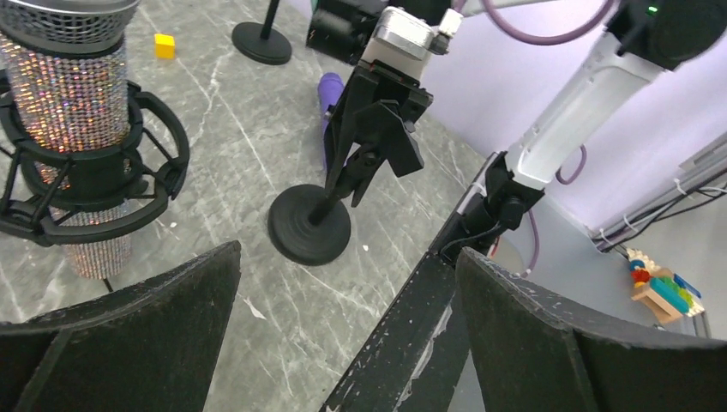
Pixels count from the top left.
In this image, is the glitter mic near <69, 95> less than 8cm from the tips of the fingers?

no

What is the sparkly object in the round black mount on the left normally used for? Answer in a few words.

Recording or picking up sound.

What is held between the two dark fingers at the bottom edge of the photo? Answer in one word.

Nothing

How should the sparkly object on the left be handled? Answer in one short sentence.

Hold it gently and avoid dropping it or knocking its mesh top.

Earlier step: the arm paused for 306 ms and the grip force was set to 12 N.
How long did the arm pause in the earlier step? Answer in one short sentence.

The arm paused for 306 ms.

